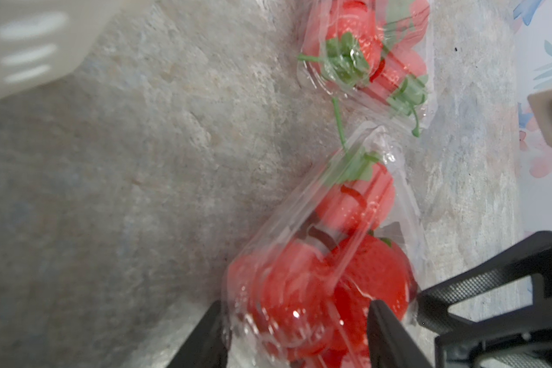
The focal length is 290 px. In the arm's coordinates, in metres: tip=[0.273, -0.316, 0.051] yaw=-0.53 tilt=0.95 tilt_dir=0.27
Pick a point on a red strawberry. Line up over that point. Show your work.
Red strawberry: at (290, 305)
Where the gripper would land: (292, 308)
Error right in the picture ≈ 0.001 m
Error up in the picture ≈ 0.001 m
Picture right, in the arm's axes = (cos(yaw), sin(yaw)) = (cos(-0.53), sin(-0.53)) = (0.863, -0.506)
Picture up, in the arm's axes = (-sin(yaw), cos(yaw)) = (0.506, 0.863)
Move = error right × picture right + error up × picture up = 0.001 × (0.863, -0.506) + 0.001 × (0.506, 0.863) = (0.001, 0.000) m
New position = tip + move = (0.273, -0.316) + (0.001, 0.000) = (0.274, -0.316) m
Length of the move = √(0.001² + 0.000²) = 0.001 m
Already lined up (within 0.02 m)? 0.001 < 0.02, so yes
